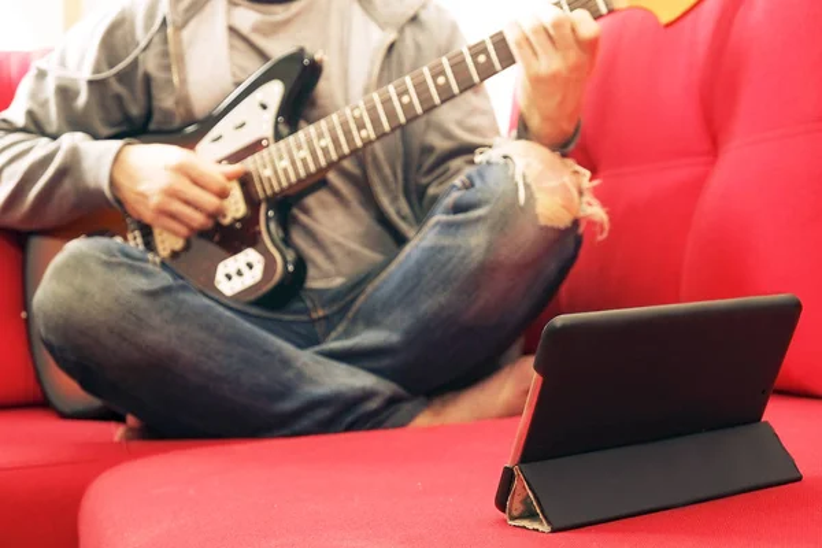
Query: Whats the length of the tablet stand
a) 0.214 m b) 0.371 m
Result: a) 0.214 m
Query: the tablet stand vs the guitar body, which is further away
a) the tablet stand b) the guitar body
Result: b) the guitar body
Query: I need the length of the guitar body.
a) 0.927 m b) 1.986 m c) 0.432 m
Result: c) 0.432 m
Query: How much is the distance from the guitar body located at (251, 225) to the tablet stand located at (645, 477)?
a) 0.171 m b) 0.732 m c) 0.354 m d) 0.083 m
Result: b) 0.732 m
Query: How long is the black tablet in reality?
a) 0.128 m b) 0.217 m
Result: b) 0.217 m
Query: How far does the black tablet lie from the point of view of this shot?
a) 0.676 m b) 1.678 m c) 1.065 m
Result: c) 1.065 m
